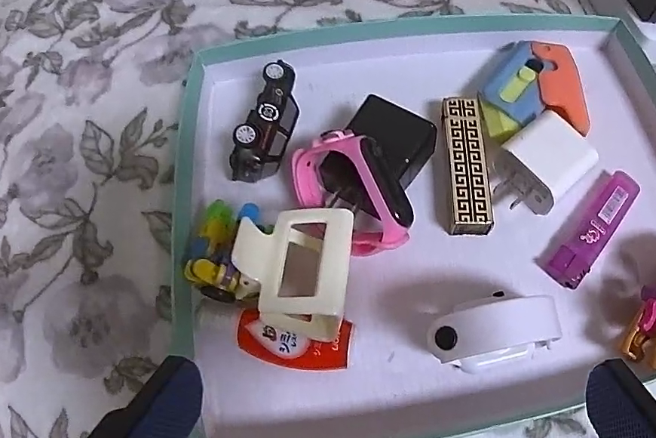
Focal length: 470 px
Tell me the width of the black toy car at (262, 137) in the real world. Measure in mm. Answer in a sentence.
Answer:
In reality, the black toy car at (262, 137) is 26 millimeters wide.
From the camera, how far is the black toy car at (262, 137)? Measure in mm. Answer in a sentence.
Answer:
Along the camera's viewing axis, the black toy car at (262, 137) is 230 millimeters out.
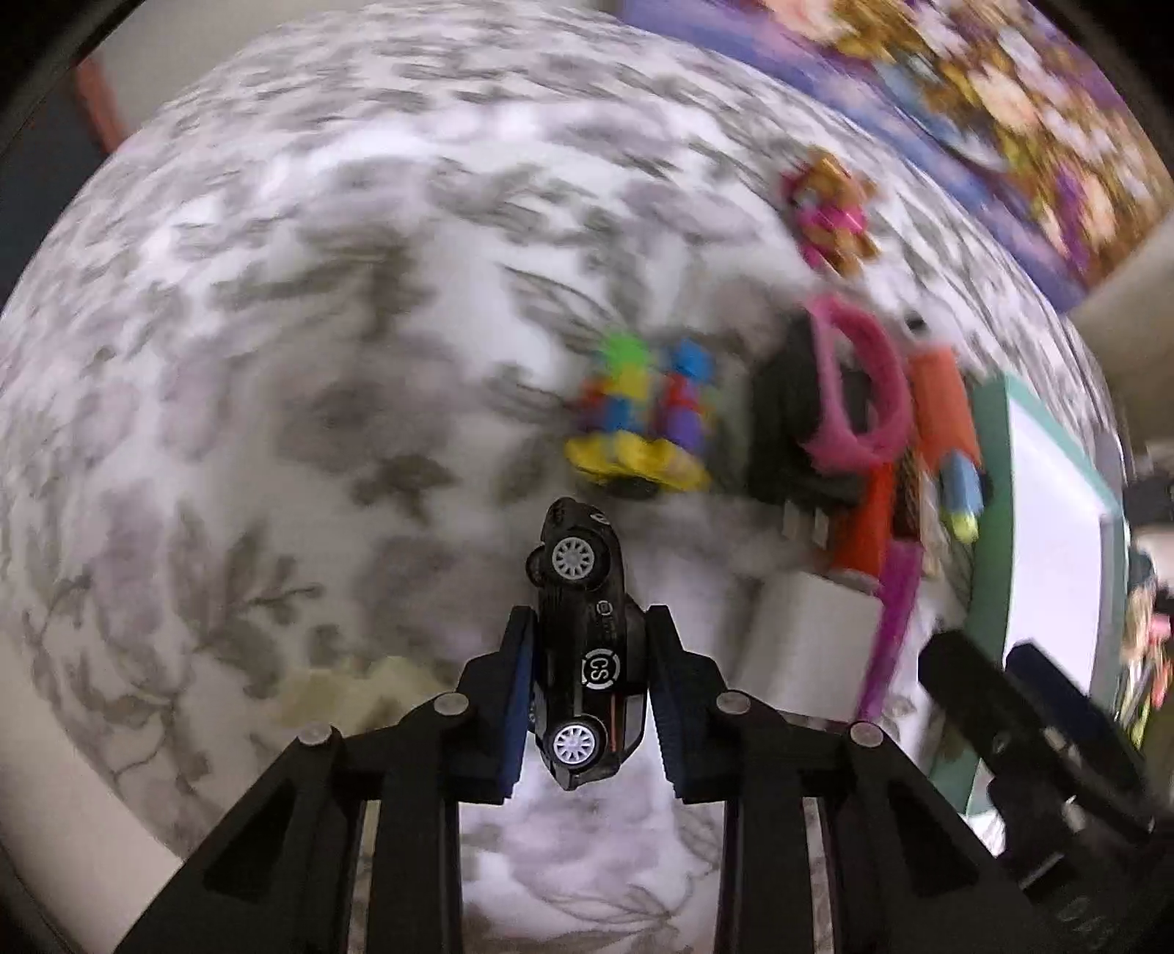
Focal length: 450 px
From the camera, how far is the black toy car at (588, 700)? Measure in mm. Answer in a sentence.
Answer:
Along the camera's viewing axis, the black toy car at (588, 700) is 102 millimeters out.
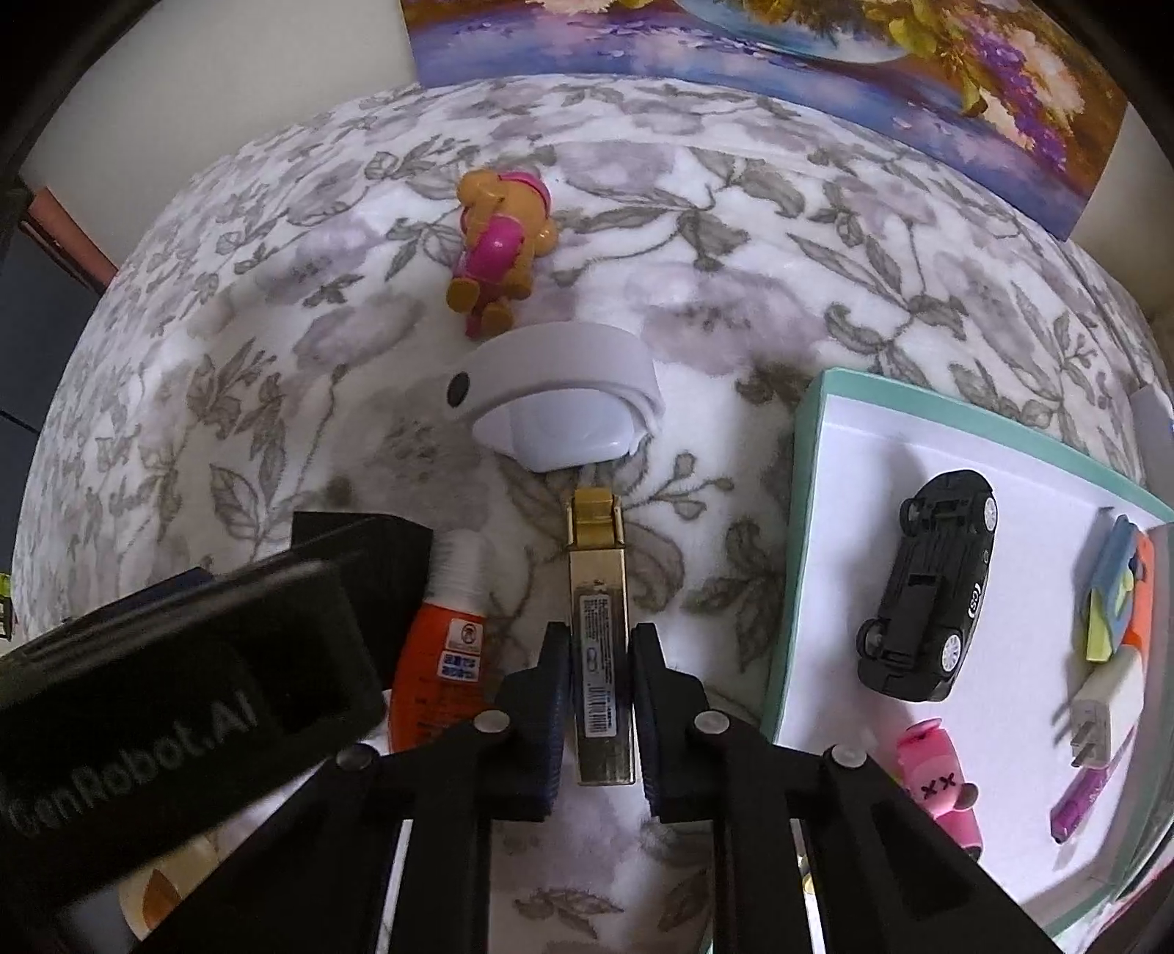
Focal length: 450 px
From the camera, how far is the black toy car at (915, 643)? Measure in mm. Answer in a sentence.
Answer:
Along the camera's viewing axis, the black toy car at (915, 643) is 98 millimeters out.
